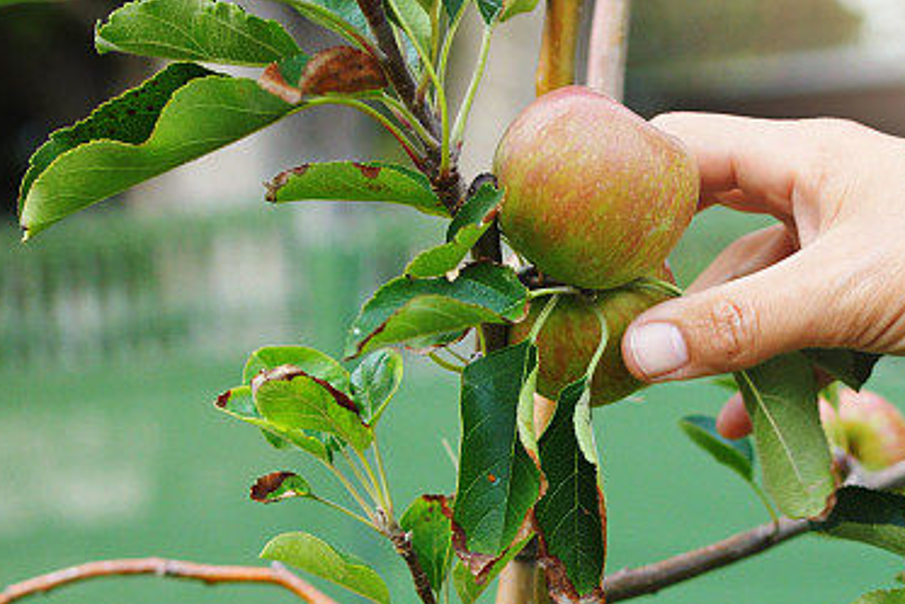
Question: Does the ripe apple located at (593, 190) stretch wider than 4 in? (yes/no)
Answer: No

